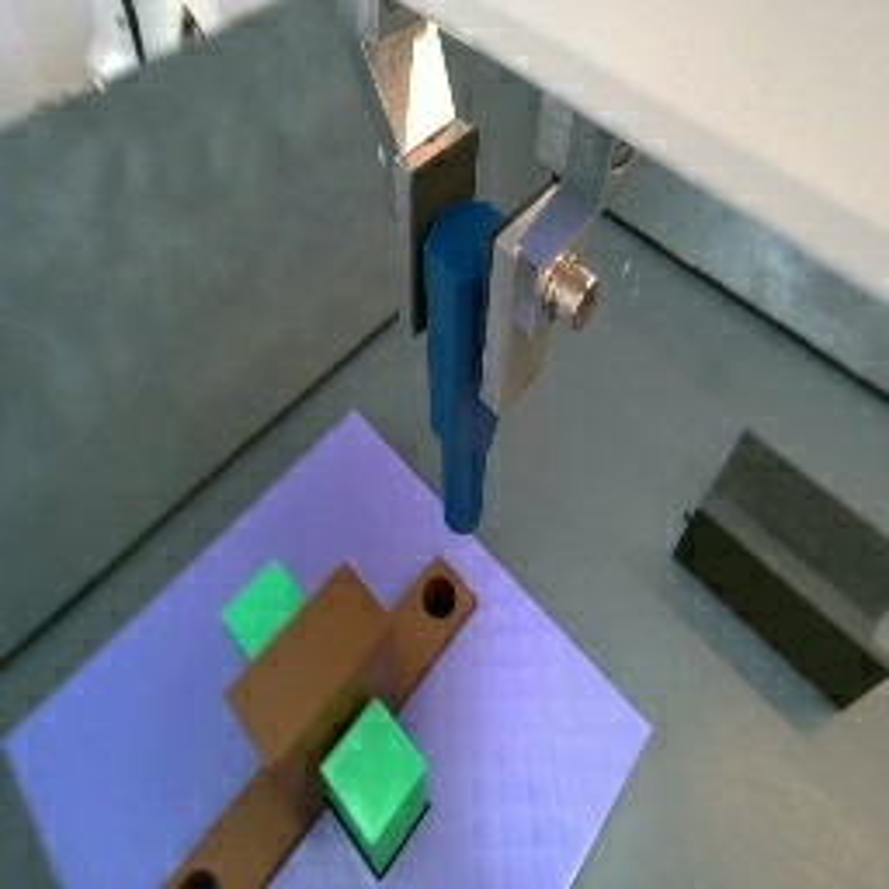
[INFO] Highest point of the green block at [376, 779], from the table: 10.9 cm.
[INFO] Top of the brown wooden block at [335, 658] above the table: 13.3 cm.
